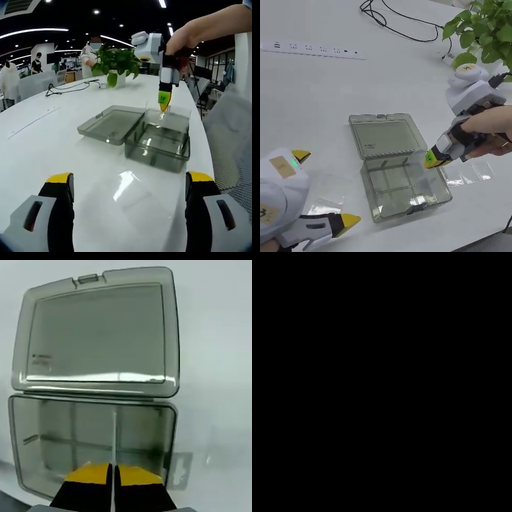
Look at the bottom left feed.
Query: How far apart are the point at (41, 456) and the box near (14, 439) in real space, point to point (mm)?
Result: Close to 58 mm.
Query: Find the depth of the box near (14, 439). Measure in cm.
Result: I'd estimate 16.3 cm.
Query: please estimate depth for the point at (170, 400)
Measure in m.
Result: 0.174 m from the camera.
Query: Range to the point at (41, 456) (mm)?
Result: It's roughly 209 mm from the lens.
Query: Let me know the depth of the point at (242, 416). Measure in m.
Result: Depth: 0.159 m.
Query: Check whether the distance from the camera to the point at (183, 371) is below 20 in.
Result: yes
